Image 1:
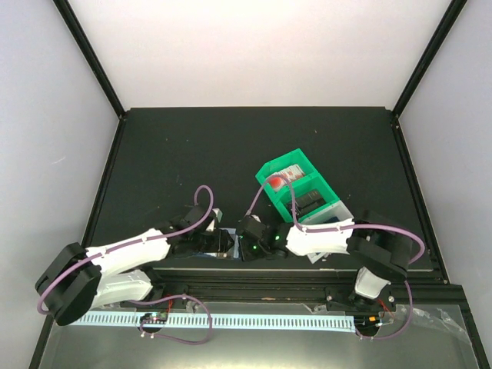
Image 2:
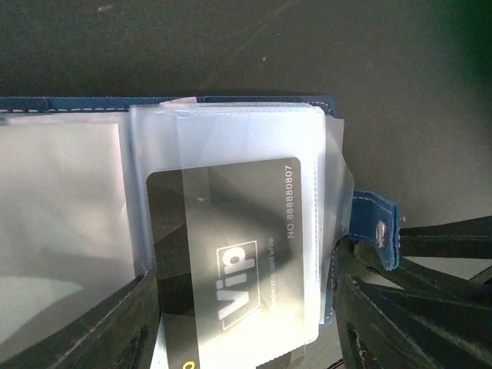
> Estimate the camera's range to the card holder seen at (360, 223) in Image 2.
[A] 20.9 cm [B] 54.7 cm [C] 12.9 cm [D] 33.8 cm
[C]
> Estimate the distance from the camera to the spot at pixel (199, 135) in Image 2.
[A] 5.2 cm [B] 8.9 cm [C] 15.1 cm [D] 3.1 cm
[B]
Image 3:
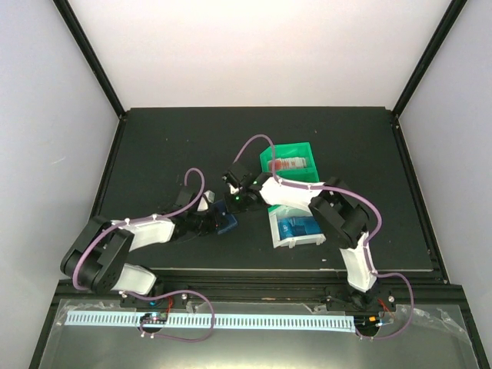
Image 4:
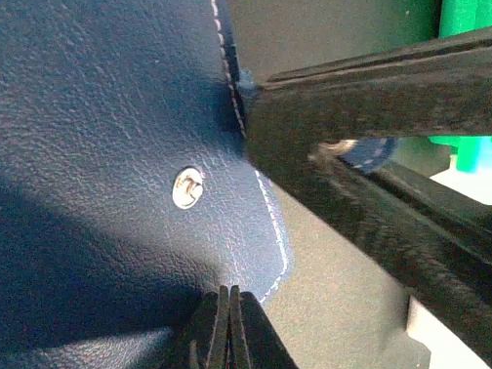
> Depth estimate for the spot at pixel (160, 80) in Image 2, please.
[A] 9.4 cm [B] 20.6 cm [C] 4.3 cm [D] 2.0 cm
[A]
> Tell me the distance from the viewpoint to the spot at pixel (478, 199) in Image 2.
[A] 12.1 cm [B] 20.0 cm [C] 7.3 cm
[B]
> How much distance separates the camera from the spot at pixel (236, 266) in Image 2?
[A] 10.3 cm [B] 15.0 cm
[A]
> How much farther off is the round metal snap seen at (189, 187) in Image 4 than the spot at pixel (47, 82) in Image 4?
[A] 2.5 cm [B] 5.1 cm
[A]
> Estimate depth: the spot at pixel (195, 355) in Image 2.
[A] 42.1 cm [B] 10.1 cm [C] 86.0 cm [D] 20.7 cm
[B]
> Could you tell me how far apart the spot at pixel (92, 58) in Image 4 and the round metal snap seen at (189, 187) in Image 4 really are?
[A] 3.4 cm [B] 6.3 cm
[A]
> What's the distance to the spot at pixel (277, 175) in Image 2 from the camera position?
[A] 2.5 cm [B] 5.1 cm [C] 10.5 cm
[C]
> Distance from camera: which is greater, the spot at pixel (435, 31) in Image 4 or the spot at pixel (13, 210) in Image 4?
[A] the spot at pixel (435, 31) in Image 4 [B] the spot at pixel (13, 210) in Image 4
[A]
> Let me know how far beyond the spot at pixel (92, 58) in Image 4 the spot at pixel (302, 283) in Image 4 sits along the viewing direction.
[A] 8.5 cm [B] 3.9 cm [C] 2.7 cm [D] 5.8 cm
[A]
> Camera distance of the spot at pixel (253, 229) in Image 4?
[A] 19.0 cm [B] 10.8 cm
[B]
